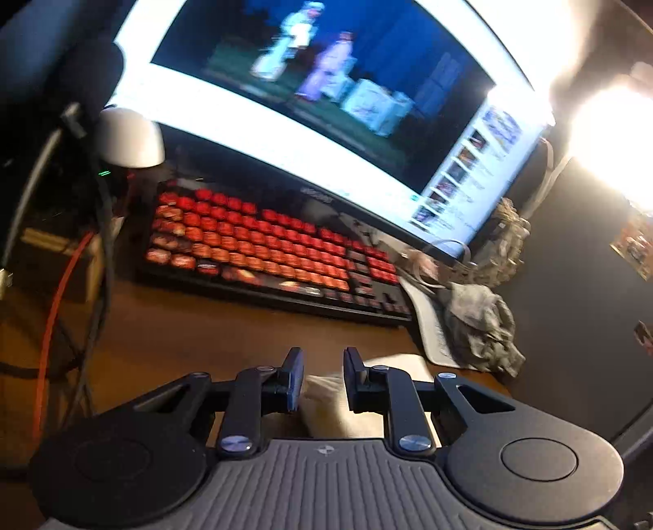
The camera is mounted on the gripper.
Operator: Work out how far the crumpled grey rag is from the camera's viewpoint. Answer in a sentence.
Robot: The picture puts the crumpled grey rag at a depth of 17.2 inches.
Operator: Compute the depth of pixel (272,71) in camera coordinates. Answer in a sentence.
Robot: The depth of pixel (272,71) is 10.1 inches.
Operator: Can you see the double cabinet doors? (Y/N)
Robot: N
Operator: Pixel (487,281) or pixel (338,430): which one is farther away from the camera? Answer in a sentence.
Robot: In this photo, of pixel (487,281) and pixel (338,430), the more distant one is pixel (487,281).
